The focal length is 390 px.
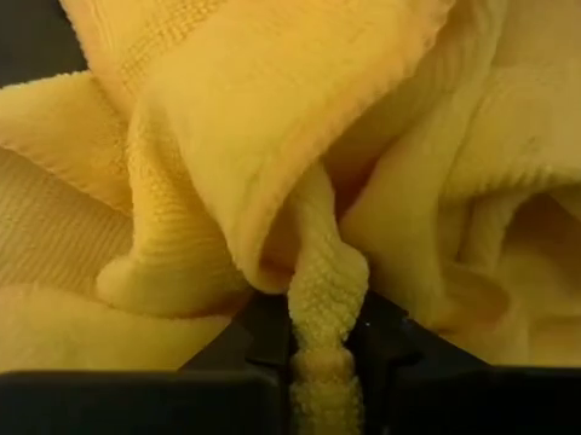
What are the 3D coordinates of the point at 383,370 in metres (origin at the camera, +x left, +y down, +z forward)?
(-0.014, 0.023, 0.060)

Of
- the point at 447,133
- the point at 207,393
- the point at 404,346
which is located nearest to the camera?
the point at 207,393

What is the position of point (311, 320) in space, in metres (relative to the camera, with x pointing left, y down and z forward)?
(-0.004, 0.020, 0.075)

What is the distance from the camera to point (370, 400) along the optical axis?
65 mm

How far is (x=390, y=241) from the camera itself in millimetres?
93

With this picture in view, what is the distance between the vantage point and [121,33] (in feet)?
0.347

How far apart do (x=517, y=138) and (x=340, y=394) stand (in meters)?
0.071

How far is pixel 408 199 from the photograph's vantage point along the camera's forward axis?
0.092m

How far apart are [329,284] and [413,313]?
32 millimetres

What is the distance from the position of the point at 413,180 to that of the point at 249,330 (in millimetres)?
51

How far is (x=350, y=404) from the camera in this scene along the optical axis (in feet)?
0.230

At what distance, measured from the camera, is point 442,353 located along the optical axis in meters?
0.062

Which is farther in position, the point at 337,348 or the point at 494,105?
the point at 494,105

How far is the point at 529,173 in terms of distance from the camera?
3.62 inches

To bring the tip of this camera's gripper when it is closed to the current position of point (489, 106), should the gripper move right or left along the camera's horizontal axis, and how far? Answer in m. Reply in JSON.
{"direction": "right", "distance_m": 0.043}

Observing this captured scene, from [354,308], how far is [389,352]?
1.5cm

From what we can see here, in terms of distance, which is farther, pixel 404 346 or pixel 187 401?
pixel 404 346

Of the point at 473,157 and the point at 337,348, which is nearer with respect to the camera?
the point at 337,348

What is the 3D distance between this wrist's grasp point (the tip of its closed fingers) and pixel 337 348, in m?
0.037

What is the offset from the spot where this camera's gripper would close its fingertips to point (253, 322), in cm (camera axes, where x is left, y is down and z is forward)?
(1.0, -0.1, -3.9)

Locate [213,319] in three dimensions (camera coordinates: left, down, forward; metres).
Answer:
(0.020, 0.026, 0.099)

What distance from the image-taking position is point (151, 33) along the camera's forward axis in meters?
0.104

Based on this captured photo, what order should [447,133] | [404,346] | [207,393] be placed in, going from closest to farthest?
[207,393] → [404,346] → [447,133]

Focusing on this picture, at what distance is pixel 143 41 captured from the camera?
105 mm

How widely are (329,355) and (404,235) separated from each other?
35 mm
